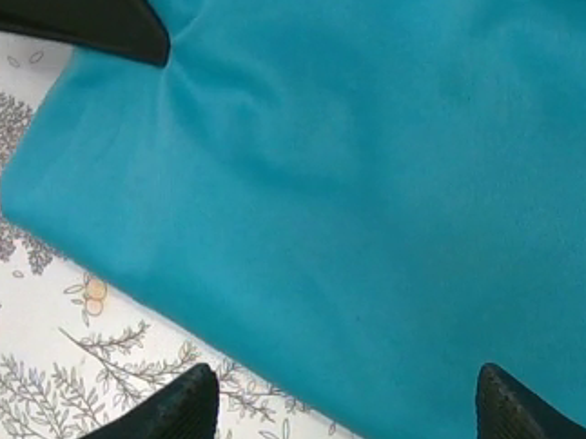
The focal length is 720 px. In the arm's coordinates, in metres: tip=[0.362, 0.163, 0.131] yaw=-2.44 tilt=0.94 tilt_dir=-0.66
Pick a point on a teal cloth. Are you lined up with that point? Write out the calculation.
Teal cloth: pixel (461, 124)
Going straight down, the gripper lands at: (423, 355)
Error right in the image ≈ 0.014 m
Error up in the image ≈ 0.074 m
Image right, in the arm's axes = (cos(yaw), sin(yaw)) = (cos(-2.44), sin(-2.44)) = (-0.764, -0.645)
Image up, in the arm's axes = (-sin(yaw), cos(yaw)) = (0.645, -0.764)
Move = error right × image right + error up × image up = 0.014 × (-0.764, -0.645) + 0.074 × (0.645, -0.764) = (0.037, -0.066) m
Target = tip + move = (0.362, 0.163) + (0.037, -0.066) = (0.399, 0.097) m
Length of the move = √(0.037² + (-0.066)²) = 0.076 m
Lined up (within 0.02 m)? 0.076 ≥ 0.02, so no
